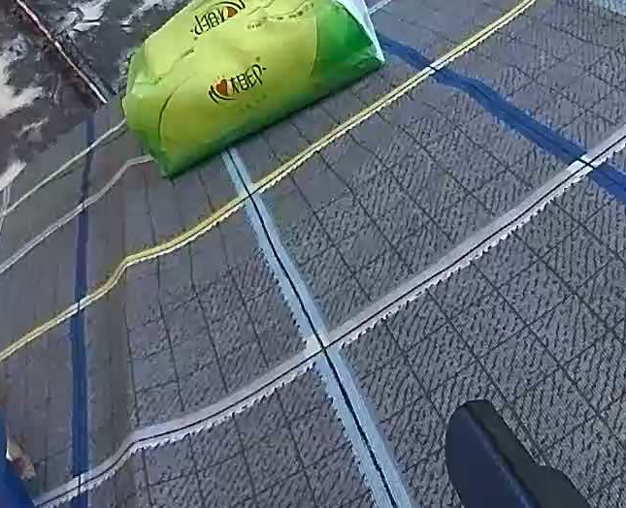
Q: Which sits in front relative to the camera, point [64, 208] or point [622, 499]?
A: Point [622, 499].
Q: What's the distance from my viewpoint to point [247, 190] in millimetres?
A: 277 mm.
Q: For this image, determine the depth of point [476, 326]. I need it in millimetres.
A: 163 mm.
Q: Point [255, 148] to point [622, 499], how far in millimetres?
A: 240 mm.
Q: Taking depth into account, what's the distance between point [249, 188] and point [247, 190] in millimetres?
A: 2 mm.
